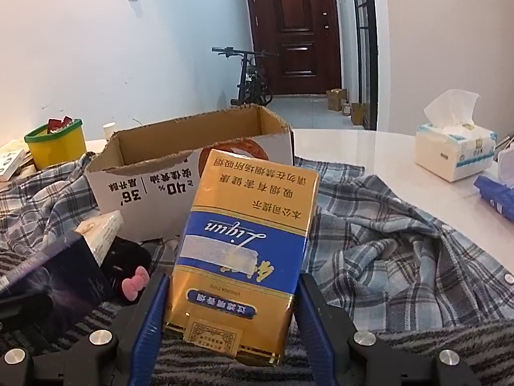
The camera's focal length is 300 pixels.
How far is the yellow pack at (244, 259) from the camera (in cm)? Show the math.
Physical size ≈ 4.6 cm
Opposite edges: (180, 245), (299, 271)
Apparent size = √((299 − 180)² + (271 − 245)²) = 122 px
Depth = focal length × physical size ÷ apparent size = 300 × 4.6 ÷ 122 = 11.3 cm
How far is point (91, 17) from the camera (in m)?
0.984
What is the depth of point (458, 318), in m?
0.169
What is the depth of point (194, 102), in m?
2.053
